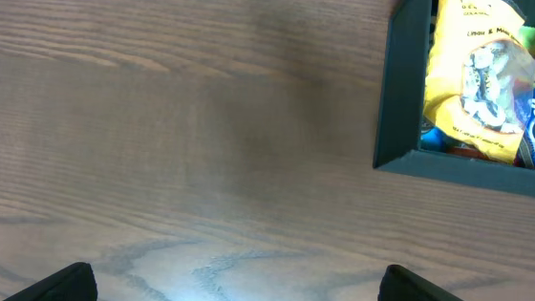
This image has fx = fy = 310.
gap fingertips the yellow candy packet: 11.7 inches
